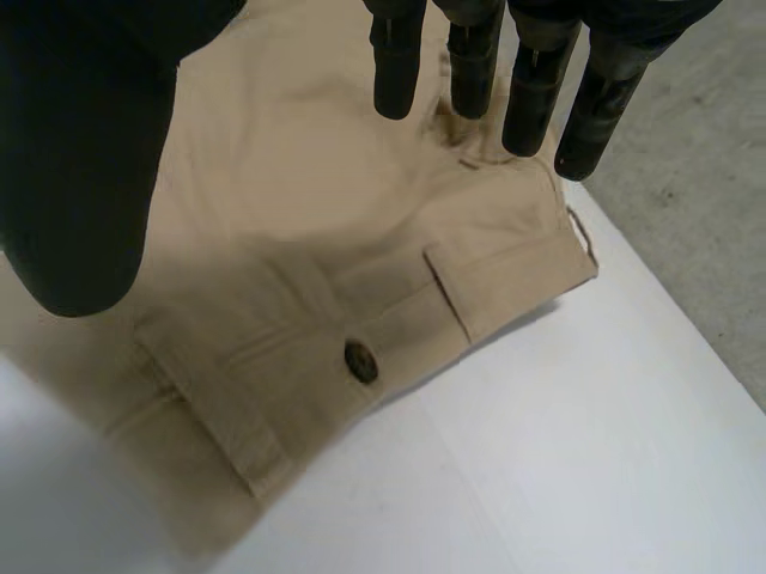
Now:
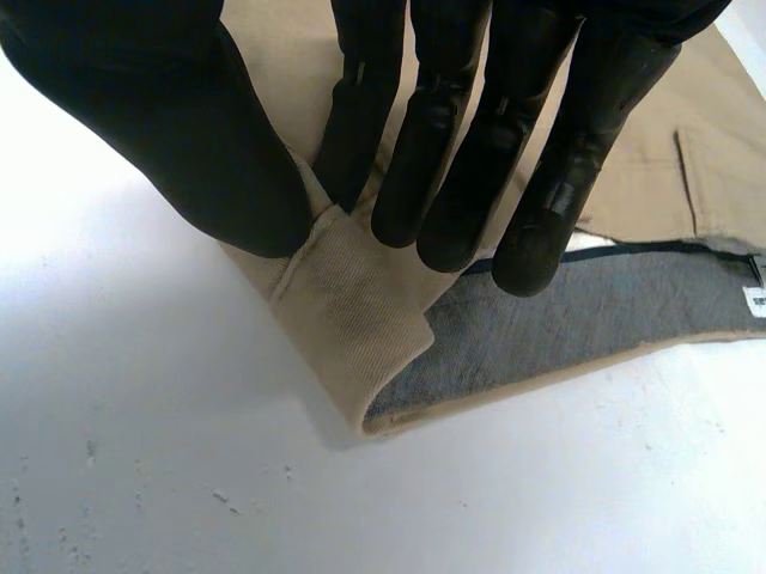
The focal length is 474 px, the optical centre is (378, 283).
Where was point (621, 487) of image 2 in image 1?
[355, 552]
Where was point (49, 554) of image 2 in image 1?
out of view
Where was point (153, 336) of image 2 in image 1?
out of view
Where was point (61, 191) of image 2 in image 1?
out of view
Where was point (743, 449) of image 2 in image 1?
[475, 483]
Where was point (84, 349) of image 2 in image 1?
out of view
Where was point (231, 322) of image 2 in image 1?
out of view
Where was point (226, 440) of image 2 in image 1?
out of view
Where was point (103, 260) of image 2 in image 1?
out of view
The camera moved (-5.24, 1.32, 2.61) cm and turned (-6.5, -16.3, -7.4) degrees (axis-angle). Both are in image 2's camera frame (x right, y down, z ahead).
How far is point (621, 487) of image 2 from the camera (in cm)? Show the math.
Same point in image 1: (355, 552)
Lens distortion: small
With the camera's turn undone = (355, 552) rotated by (6.5, 16.3, 7.4) degrees = (459, 492)
Parallax in x = 459 − 621 = -162 px
Pixels from centre = 459 − 378 = 81 px
Depth = (focal length × move right − pixels from centre × move ahead) ÷ parallax = (474 × (-5.24) − 81 × 2.61) ÷ (-162) = (-2483.76 − 211.41) ÷ (-162) = -2695.17 ÷ (-162) = 16.6 cm
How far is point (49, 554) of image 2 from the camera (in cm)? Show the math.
Same point in image 1: out of view, so can't triangulate
Depth by eye ≈ 9.4 cm
